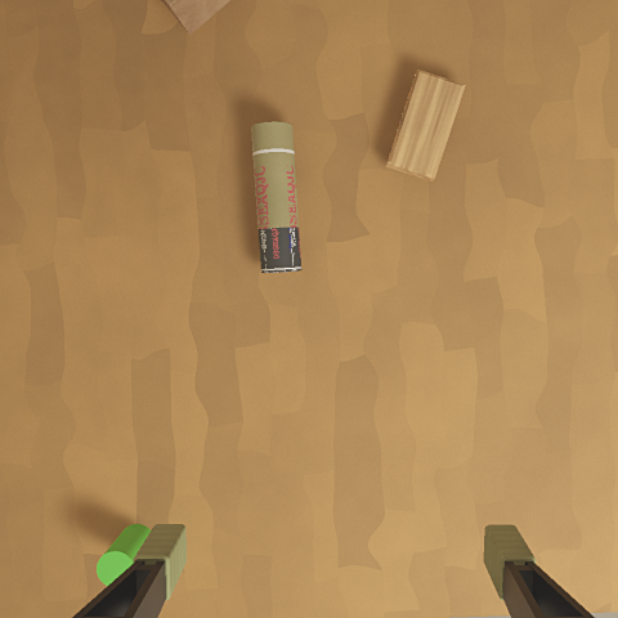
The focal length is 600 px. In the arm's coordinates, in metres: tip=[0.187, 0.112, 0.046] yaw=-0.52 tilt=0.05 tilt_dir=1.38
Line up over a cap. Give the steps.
Cap: pixel (121, 552)
Spot straight below the gripper: (341, 413)
Offset right in the image: about -0.096 m
Offset up in the image: about -0.056 m
Image right, in the arm's axes = (cos(yaw), sin(yaw)) = (cos(-0.52), sin(-0.52)) = (0.868, -0.497)
Image up, in the arm's axes = (-sin(yaw), cos(yaw)) = (0.497, 0.868)
Move = offset right * image right + offset up * image up = -0.096 * (0.868, -0.497) + (-0.056) * (0.497, 0.868) = (-0.111, -0.001) m
New position = tip + move = (0.187, 0.112) + (-0.111, -0.001) = (0.076, 0.111) m
Distance to move = sqrt((-0.111)^2 + (-0.001)^2) = 0.111 m
Already lined up (within 0.02 m)? 0.111 >= 0.02, so no
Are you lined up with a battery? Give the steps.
Battery: pixel (276, 197)
Spot straight below the gripper: (341, 413)
Offset right in the image: about -0.029 m
Offset up in the image: about 0.100 m
Image right, in the arm's axes = (cos(yaw), sin(yaw)) = (cos(-0.52), sin(-0.52)) = (0.868, -0.497)
Image up, in the arm's axes = (-sin(yaw), cos(yaw)) = (0.497, 0.868)
Move = offset right * image right + offset up * image up = -0.029 * (0.868, -0.497) + 0.100 * (0.497, 0.868) = (0.025, 0.101) m
New position = tip + move = (0.187, 0.112) + (0.025, 0.101) = (0.212, 0.213) m
Distance to move = sqrt(0.025^2 + 0.101^2) = 0.104 m
Lined up (within 0.02 m)? 0.104 >= 0.02, so no
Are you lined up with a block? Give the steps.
Block: pixel (425, 125)
Spot straight below the gripper: (341, 413)
Offset right in the image: about 0.035 m
Offset up in the image: about 0.133 m
Image right, in the arm's axes = (cos(yaw), sin(yaw)) = (cos(-0.52), sin(-0.52)) = (0.868, -0.497)
Image up, in the arm's axes = (-sin(yaw), cos(yaw)) = (0.497, 0.868)
Move = offset right * image right + offset up * image up = 0.035 * (0.868, -0.497) + 0.133 * (0.497, 0.868) = (0.096, 0.098) m
New position = tip + move = (0.187, 0.112) + (0.096, 0.098) = (0.283, 0.210) m
Distance to move = sqrt(0.096^2 + 0.098^2) = 0.137 m
Lined up (within 0.02 m)? 0.137 >= 0.02, so no
